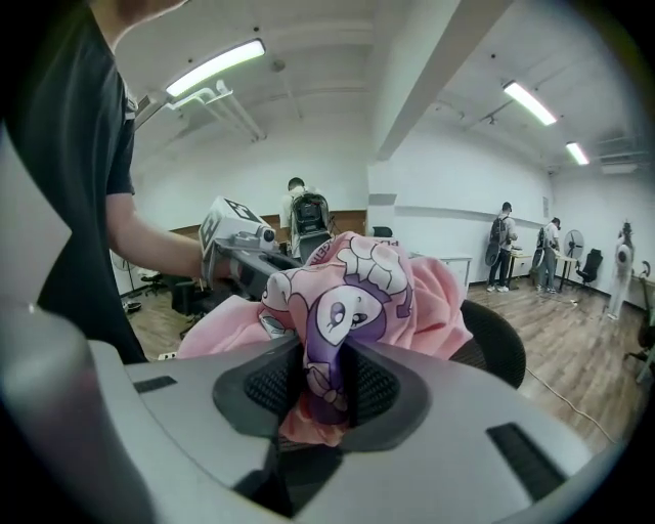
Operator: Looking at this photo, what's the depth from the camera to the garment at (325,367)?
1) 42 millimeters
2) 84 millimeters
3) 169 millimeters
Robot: 2
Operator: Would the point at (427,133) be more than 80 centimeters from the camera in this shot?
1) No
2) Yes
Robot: 2
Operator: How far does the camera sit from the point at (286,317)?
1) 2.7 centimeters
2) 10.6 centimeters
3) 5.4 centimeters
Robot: 2
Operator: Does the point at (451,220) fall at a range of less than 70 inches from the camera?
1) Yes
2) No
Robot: 2
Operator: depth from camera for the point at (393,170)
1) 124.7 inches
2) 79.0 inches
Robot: 2
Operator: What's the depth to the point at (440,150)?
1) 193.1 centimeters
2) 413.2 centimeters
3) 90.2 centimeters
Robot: 1
